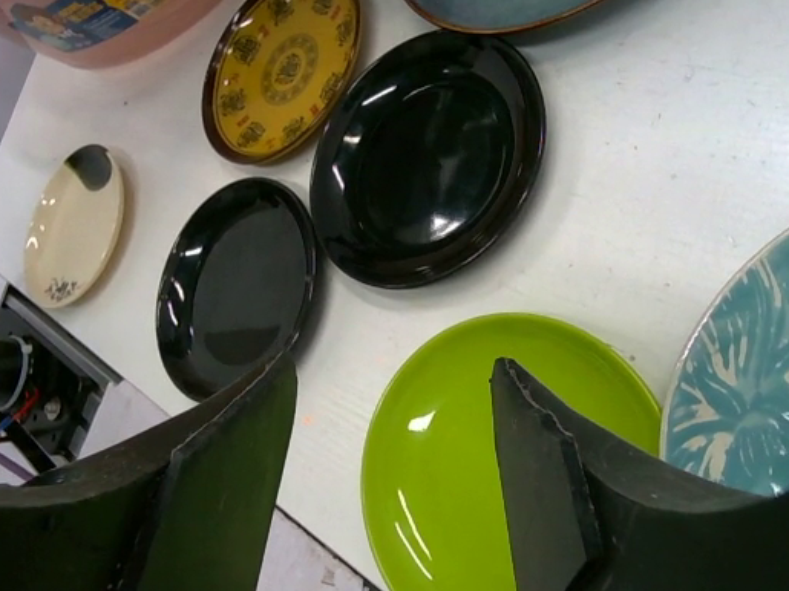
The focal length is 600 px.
What distance lies between the smaller glossy black plate @ (239, 274) and the tips of the gripper?
=> 28 cm
How far is the yellow plate @ (284, 57) displaced sideways from the gripper fingers?
=> 9 cm left
what's the forward distance to the yellow plate @ (284, 57) from the fingertips along the gripper's pointing direction
=> 33 cm
